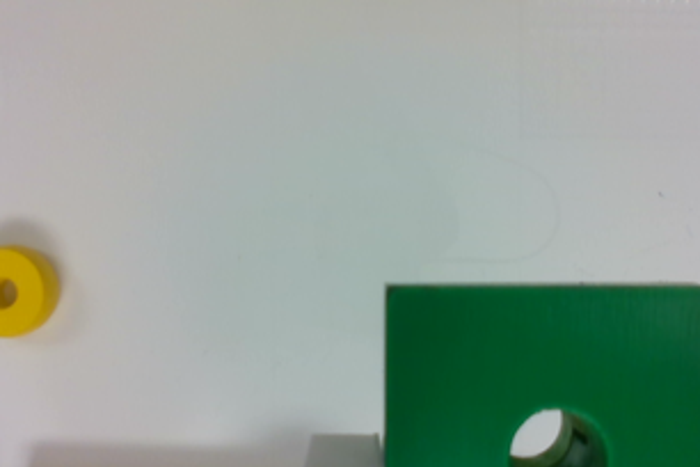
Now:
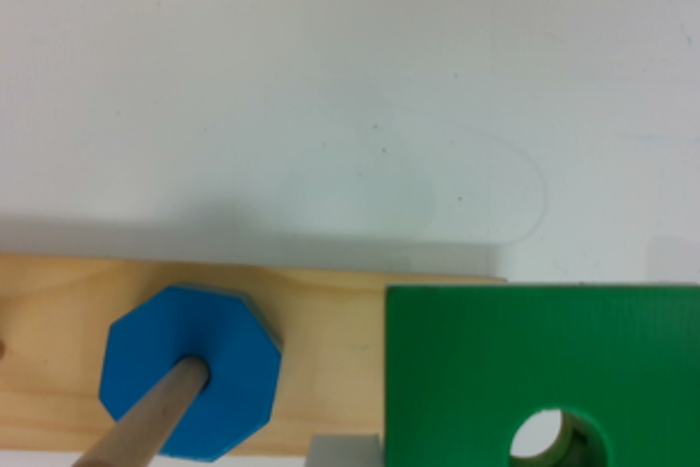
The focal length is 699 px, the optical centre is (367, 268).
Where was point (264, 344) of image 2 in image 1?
out of view
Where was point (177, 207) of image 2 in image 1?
[256, 433]
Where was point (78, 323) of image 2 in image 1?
out of view
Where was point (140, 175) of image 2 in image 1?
[224, 406]
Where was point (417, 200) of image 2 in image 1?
hidden
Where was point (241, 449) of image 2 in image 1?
out of view
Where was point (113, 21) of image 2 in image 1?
[201, 277]
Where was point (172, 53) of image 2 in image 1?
[251, 302]
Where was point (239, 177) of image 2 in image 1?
[308, 405]
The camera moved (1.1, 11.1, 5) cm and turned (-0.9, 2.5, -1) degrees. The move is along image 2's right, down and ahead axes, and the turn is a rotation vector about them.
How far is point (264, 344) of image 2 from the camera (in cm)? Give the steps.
Same point in image 1: out of view, so can't triangulate
Estimated depth ~ 28.9 cm
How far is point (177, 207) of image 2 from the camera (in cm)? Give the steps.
Same point in image 1: (256, 433)
Lens distortion: small
With the camera's turn undone = (256, 433) rotated by (0.9, -2.5, 1) degrees = (222, 420)
Disparity in y = 420 - 207 = 213 px
Pixels from centre = 420 - 268 = 152 px
Depth = (focal length * move down - pixels from centre * move ahead) / disparity = (699 * 11.1 - 152 * 5) / 213 = (7758.9 - 760) / 213 = 6998.9 / 213 = 32.9 cm
